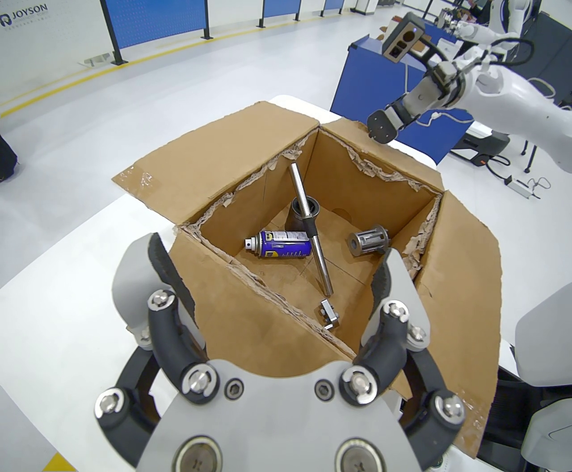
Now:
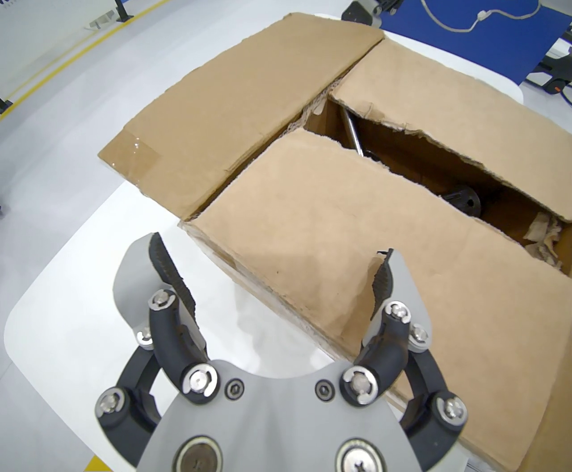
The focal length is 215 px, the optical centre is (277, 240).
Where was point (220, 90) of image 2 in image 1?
[208, 147]
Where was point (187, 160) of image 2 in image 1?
[181, 189]
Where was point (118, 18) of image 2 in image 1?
[112, 61]
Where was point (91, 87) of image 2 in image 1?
[76, 117]
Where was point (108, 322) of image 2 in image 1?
[82, 321]
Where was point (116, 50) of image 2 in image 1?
[106, 88]
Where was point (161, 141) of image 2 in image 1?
[164, 175]
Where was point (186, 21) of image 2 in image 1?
[177, 75]
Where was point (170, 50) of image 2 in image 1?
[159, 97]
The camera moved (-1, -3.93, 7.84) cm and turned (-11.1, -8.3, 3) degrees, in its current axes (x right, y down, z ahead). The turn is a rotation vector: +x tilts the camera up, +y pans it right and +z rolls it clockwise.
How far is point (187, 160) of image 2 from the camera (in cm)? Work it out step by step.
In image 1: (181, 189)
Lens distortion: small
Corrected for the turn = (181, 189) rotated by (11.1, 8.3, -3) degrees = (208, 151)
Parallax in x = 208 - 187 = 21 px
Pixels from centre = 208 - 277 = -69 px
Depth = (focal length * move right - pixels from centre * move ahead) / parallax = (215 * (-1) - (-69) * 7.84) / 21 = (-215 - (-540.96)) / 21 = 325.96 / 21 = 15.5 cm
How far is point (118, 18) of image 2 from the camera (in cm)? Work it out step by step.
In image 1: (112, 61)
Lens distortion: too large to triangulate
Estimated depth ~ 190.6 cm
